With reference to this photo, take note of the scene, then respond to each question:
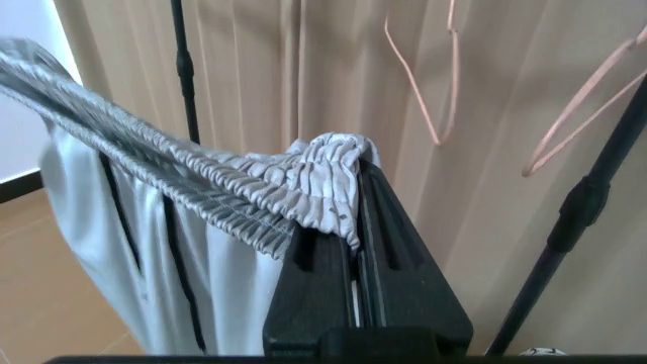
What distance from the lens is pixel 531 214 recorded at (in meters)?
0.71

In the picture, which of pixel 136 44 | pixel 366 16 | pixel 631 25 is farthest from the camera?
pixel 136 44

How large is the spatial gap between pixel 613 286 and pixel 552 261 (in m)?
0.48

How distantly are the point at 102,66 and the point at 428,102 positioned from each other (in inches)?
46.22

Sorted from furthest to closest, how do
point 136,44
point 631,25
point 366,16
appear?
point 136,44, point 366,16, point 631,25

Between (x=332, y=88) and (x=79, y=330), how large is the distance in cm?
109.8

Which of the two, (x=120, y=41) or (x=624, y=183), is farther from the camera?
(x=120, y=41)

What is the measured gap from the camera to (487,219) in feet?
2.53

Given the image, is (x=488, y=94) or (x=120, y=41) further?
(x=120, y=41)

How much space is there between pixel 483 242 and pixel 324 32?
62.4 centimetres

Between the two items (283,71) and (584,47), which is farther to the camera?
(283,71)

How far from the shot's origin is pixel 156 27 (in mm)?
950

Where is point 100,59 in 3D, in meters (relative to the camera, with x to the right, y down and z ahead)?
(-0.811, -0.457, 1.188)

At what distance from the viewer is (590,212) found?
1.120 feet

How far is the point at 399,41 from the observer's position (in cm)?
65.4

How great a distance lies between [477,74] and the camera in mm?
620

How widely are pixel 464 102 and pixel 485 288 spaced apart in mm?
524

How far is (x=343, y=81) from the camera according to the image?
0.77 meters

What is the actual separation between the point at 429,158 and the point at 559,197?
10.63 inches

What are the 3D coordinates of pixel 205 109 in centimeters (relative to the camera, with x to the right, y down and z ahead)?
(-36.2, -23.1, 102.1)

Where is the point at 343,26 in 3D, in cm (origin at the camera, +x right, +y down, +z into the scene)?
(4.5, -33.3, 69.4)

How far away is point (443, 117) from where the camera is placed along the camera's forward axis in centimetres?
69.8

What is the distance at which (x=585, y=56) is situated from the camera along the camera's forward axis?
0.53m
